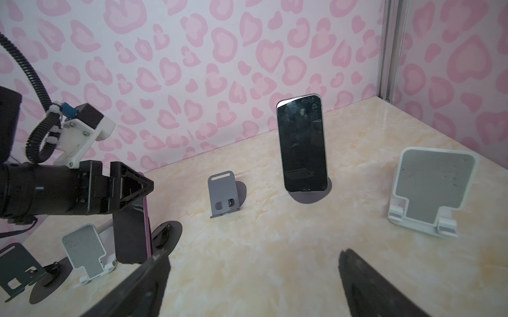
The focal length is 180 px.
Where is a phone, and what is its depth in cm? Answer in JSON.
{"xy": [300, 110], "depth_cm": 28.1}
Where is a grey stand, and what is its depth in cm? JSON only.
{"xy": [304, 197], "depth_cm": 33.5}
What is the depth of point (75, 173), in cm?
23.5
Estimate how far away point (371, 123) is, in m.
0.43
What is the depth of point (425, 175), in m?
0.22
